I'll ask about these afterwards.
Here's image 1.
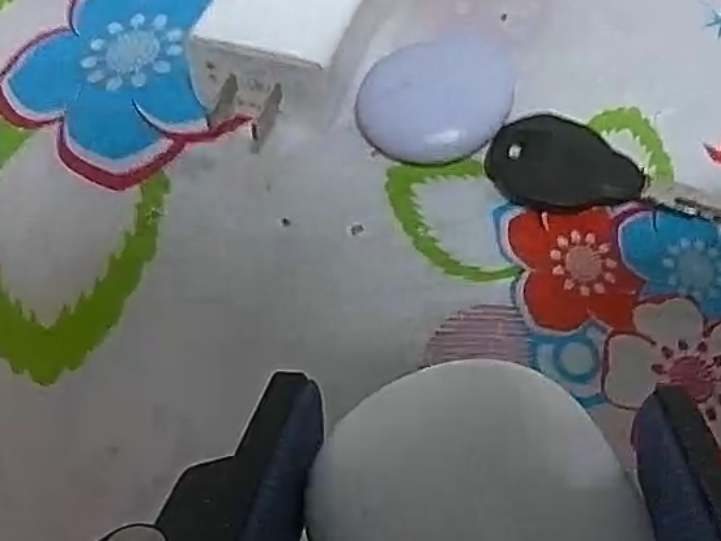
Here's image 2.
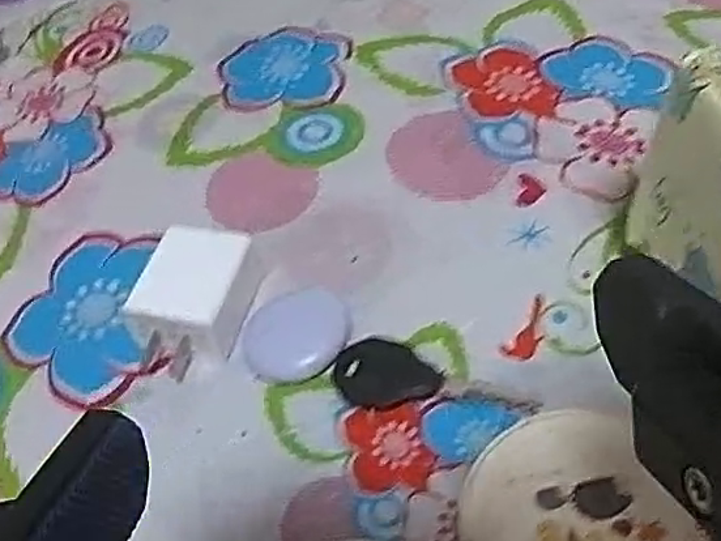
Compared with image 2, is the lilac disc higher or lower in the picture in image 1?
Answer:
Higher
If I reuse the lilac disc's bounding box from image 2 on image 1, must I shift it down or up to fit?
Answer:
Up
